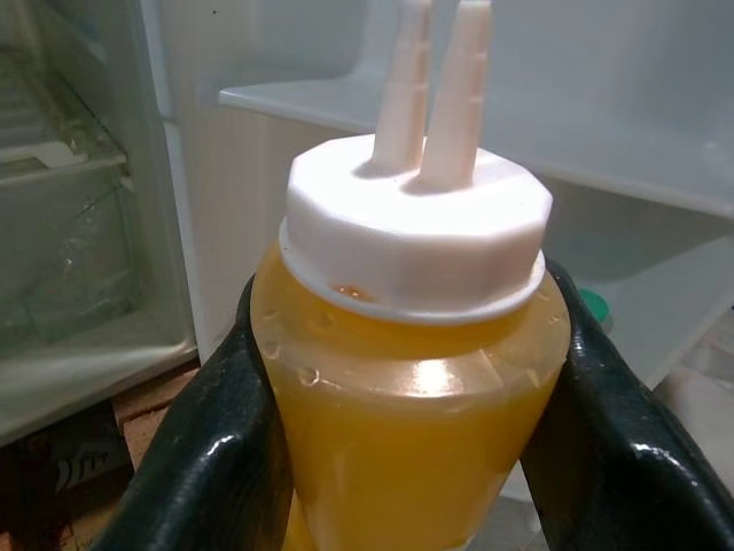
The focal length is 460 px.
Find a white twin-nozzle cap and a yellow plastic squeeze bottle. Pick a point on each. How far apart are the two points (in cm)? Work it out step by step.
White twin-nozzle cap: pixel (408, 229), depth ~ 5.4 cm
Yellow plastic squeeze bottle: pixel (411, 316), depth ~ 5.6 cm
Gap across the image ~ 1.0 cm
Depth gap = 5.6 - 5.4 = 0.2 cm
Straight-line distance = sqrt(gap across the image**2 + depth gap**2) = sqrt(1.0**2 + 0.2**2) = 1.0 cm
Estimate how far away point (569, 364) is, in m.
0.063
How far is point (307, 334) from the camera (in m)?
0.060
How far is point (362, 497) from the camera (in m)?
0.066
